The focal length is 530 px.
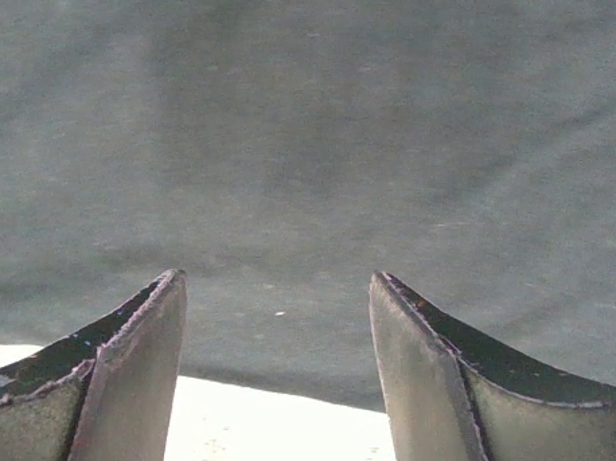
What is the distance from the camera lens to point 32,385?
0.242 ft

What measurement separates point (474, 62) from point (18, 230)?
0.581ft

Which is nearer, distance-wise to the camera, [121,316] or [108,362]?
[108,362]

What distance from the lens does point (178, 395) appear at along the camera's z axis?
238 millimetres

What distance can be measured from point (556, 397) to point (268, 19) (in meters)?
0.132

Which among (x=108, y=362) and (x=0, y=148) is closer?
(x=108, y=362)

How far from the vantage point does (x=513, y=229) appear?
0.182 metres

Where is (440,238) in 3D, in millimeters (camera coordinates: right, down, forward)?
(46, 3, 186)

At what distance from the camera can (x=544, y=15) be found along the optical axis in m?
0.150

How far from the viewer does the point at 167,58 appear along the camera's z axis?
0.166m

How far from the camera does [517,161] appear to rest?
171mm

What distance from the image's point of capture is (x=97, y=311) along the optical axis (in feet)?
0.706

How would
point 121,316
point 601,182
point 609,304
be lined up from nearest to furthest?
point 121,316
point 601,182
point 609,304

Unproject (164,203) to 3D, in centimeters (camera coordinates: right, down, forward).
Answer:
(-5.2, -1.0, 19.0)

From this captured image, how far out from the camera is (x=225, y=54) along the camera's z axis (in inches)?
6.45

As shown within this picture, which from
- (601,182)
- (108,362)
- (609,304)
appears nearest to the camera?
(108,362)

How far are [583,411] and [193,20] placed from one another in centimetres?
15.1

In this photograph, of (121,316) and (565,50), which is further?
(565,50)

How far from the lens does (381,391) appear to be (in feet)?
0.731

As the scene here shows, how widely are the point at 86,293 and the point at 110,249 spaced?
0.026m

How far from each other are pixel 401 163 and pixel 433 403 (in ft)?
0.322

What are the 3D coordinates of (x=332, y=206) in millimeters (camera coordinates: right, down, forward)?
(8, -9, 185)

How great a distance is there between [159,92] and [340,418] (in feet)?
0.511
